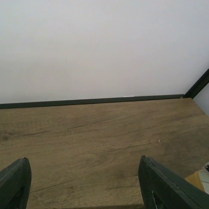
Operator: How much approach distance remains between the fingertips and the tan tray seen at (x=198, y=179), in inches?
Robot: Around 8.4 inches to go.
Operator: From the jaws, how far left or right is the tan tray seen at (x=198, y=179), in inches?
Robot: It comes to 10.4 inches right.
